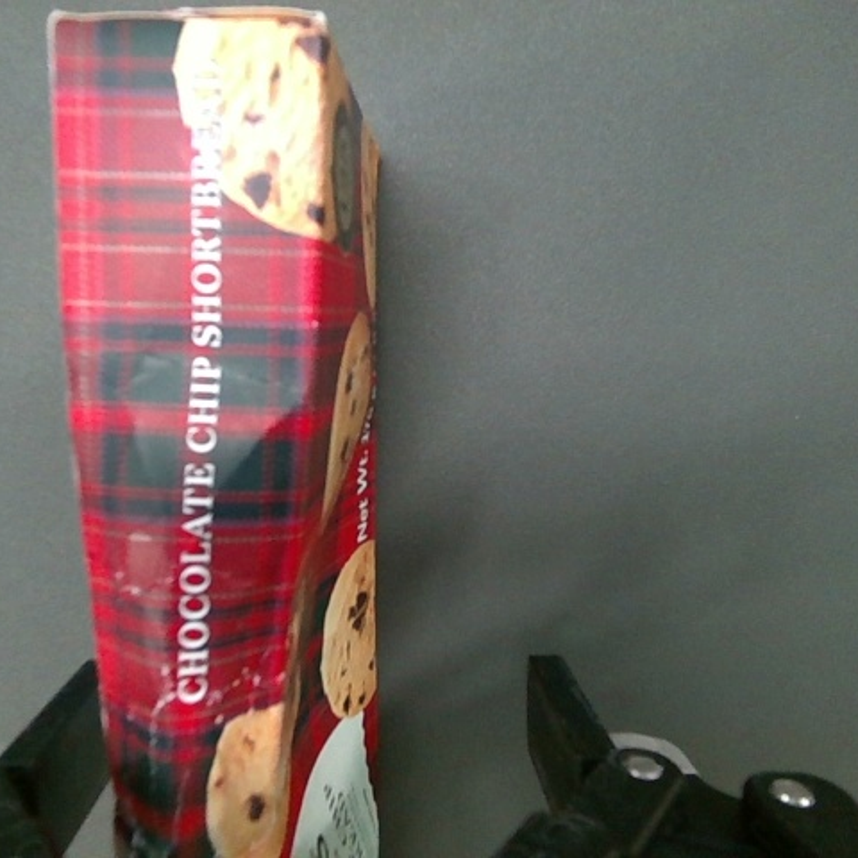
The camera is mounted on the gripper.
<question>teleop check: sideways distance from claw to the cookie box @ (215,485)? Reply in plain English.</question>
<answer>Taken left-right from the claw, the cookie box @ (215,485) is located 0.010m to the left.</answer>
